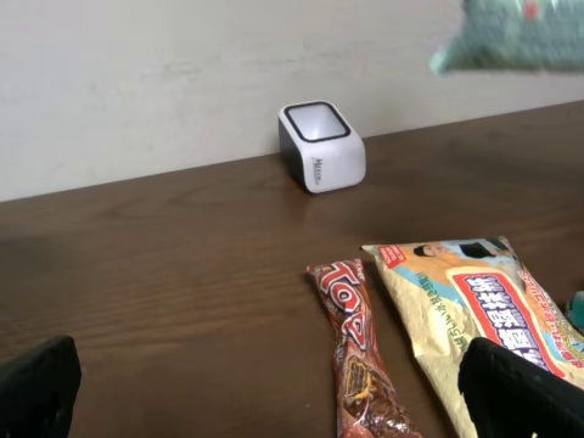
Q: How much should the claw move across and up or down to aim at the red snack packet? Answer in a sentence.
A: I'd say 6.4 centimeters right and 13.6 centimeters down.
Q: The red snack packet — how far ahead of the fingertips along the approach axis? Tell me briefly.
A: 8.8 centimeters from the fingertips.
